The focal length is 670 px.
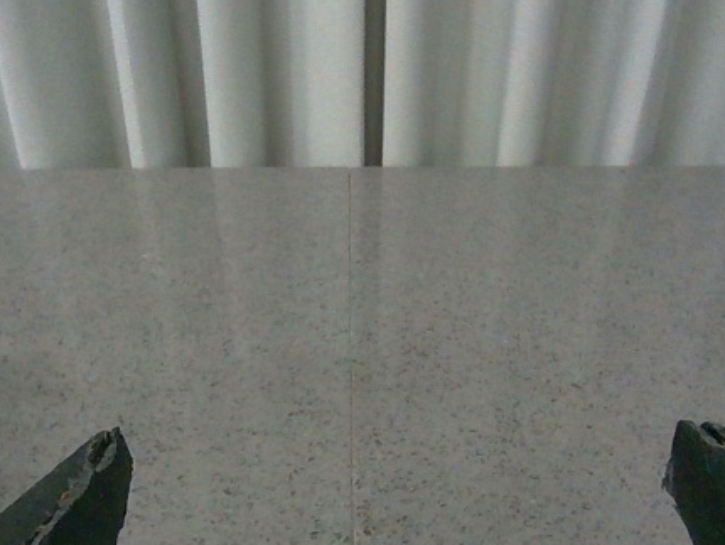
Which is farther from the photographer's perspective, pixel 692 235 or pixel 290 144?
pixel 290 144

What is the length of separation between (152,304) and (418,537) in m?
0.240

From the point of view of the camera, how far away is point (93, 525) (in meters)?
0.085

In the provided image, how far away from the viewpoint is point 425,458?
0.308m

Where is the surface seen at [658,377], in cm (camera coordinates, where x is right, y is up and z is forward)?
(16.1, -5.7, 37.2)

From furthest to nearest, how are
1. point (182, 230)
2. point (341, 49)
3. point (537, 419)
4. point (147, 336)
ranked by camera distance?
point (341, 49) > point (182, 230) > point (147, 336) > point (537, 419)

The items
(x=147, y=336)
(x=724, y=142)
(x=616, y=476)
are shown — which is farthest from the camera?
(x=724, y=142)

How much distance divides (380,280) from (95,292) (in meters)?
0.192

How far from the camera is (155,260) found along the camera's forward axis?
484mm

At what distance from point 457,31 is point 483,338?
36.7 centimetres

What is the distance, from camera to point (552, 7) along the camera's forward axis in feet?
2.047

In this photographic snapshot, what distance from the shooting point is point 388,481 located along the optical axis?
0.293m

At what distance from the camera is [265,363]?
0.370 meters

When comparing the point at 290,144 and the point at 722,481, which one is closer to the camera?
the point at 722,481

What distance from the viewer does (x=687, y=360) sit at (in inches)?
15.31

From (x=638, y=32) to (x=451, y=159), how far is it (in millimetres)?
206

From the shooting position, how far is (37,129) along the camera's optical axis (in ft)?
2.117

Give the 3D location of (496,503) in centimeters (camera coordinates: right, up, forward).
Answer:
(5.7, -9.8, 28.4)

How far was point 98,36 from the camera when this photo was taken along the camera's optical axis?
0.636 meters

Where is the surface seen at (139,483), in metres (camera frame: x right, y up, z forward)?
(-0.100, -0.094, 0.291)

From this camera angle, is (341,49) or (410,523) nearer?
(410,523)

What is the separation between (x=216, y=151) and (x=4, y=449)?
1.382 feet

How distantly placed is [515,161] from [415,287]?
29.3 cm
